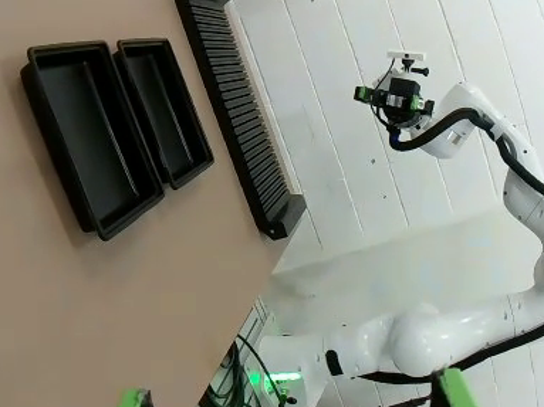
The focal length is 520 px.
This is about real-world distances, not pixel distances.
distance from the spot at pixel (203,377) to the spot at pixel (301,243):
1.62 m
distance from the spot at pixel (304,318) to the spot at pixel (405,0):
1.40 m
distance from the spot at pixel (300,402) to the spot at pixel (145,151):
0.71 m
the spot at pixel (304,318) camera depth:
2.23 m
